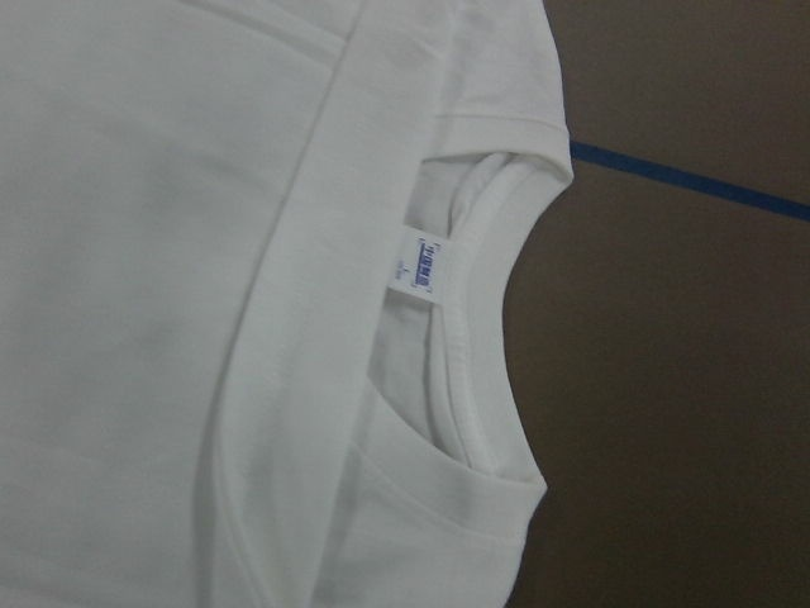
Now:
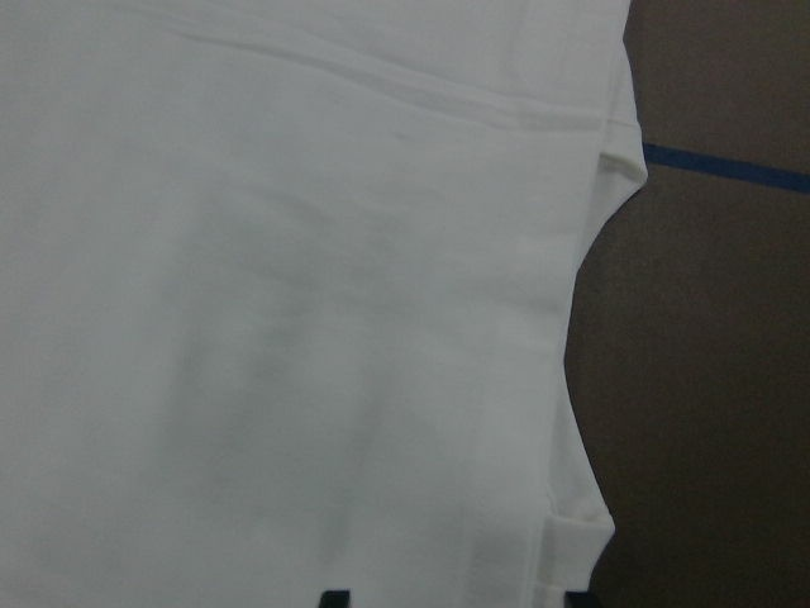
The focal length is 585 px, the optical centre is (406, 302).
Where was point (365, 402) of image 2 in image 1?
[374, 394]
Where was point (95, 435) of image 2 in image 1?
[109, 445]
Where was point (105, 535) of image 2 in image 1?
[138, 543]
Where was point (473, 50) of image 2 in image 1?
[439, 41]
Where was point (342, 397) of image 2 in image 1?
[353, 390]
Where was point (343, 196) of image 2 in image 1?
[331, 191]
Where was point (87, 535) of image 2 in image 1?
[119, 545]
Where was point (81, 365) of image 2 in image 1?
[80, 373]
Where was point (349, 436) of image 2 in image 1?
[364, 426]
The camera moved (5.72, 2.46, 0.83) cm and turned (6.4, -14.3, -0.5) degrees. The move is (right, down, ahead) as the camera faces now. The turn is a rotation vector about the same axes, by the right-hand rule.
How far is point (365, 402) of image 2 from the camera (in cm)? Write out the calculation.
In image 1: (374, 394)
Lens distortion: small
Without the rotation = (374, 394) rotated by (-6.4, 14.3, 0.5) degrees = (522, 465)
Parallax in x = 522 - 365 = 157 px
Pixels from centre = 522 - 406 = 116 px
Depth = (focal length * move right - pixels from centre * move ahead) / parallax = (585 * 5.72 - 116 * 0.83) / 157 = (3346.2 - 96.28) / 157 = 3249.92 / 157 = 20.7 cm
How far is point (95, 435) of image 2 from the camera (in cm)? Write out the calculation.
In image 1: (109, 445)
Lens distortion: small
Without the rotation = (109, 445) rotated by (-6.4, 14.3, 0.5) degrees = (267, 499)
Parallax in x = 267 - 95 = 172 px
Pixels from centre = 267 - 406 = -139 px
Depth = (focal length * move right - pixels from centre * move ahead) / parallax = (585 * 5.72 - (-139) * 0.83) / 172 = (3346.2 - (-115.37)) / 172 = 3461.57 / 172 = 20.1 cm
